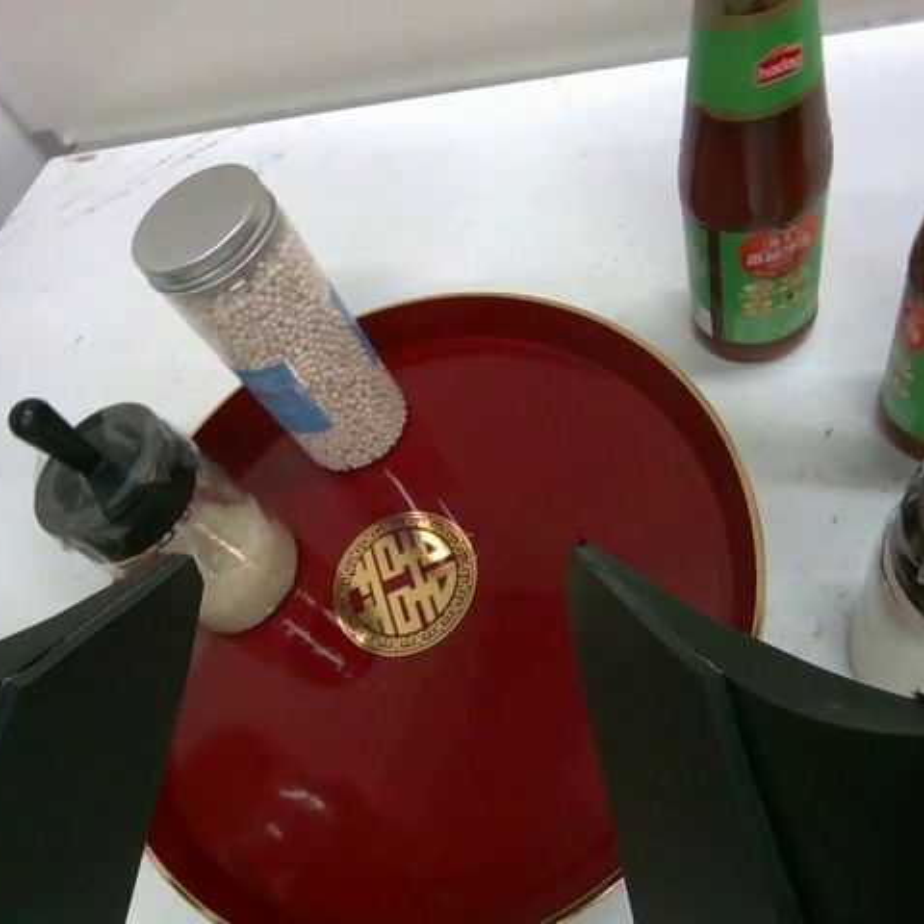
What forward distance along the gripper's axis separates the fingertips from the silver-lidded shaker at (216, 245) (millimetres)?
155 millimetres.
How far must I push the gripper forward so the fingertips line up with the sauce bottle at (755, 145) (millimetres)?
162 millimetres.
What's the remaining forward stroke to the gold emblem at (405, 578) (millimetres)?
103 millimetres.
How much lateral travel brings the tool tip in line with the gold emblem at (405, 578) (millimetres)?
5 millimetres right.
